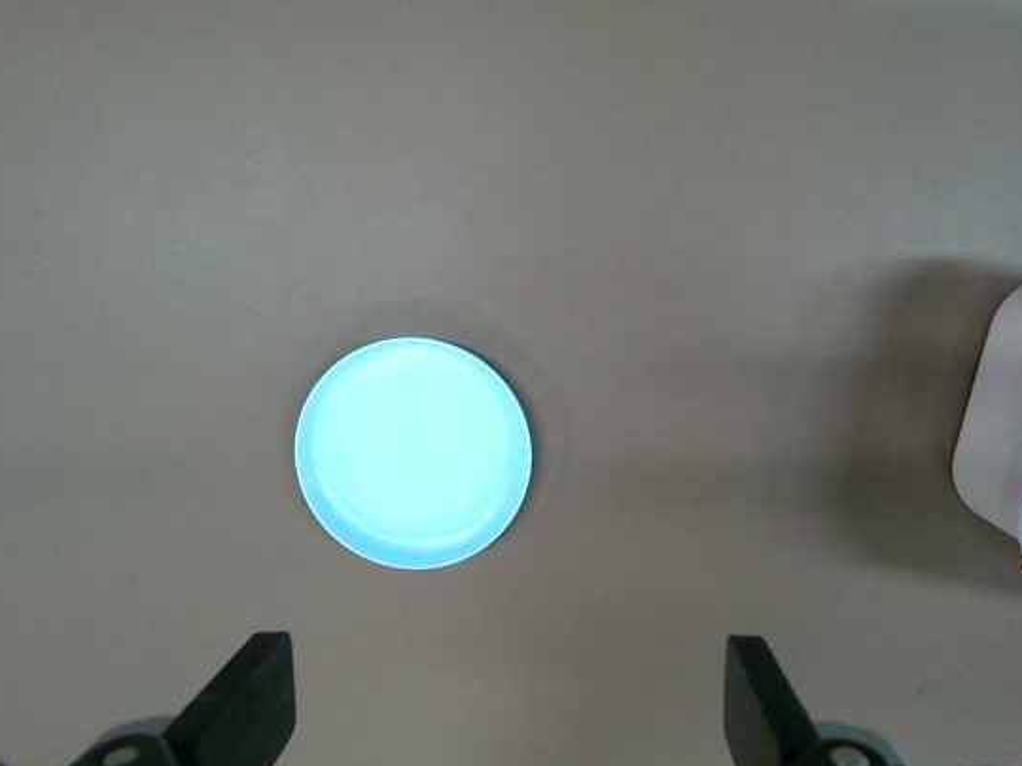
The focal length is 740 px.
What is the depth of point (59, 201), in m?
0.566
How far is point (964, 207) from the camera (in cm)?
56.7
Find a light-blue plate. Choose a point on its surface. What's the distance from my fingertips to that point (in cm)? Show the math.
Where the fingertips would meet: at (508, 676), depth ~ 16.4 cm
Light-blue plate: at (411, 430), depth ~ 58.8 cm
Ahead = object depth - fingertip depth = 58.8 - 16.4 = 42.4 cm
Right of the fingertips ~ -10.4 cm
Down from the fingertips ~ -3.8 cm
Total distance = sqrt(ahead**2 + right**2 + down**2) = sqrt(42.4**2 + (-10.4)**2 + (-3.8)**2) = 43.8 cm
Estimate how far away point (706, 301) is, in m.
0.578
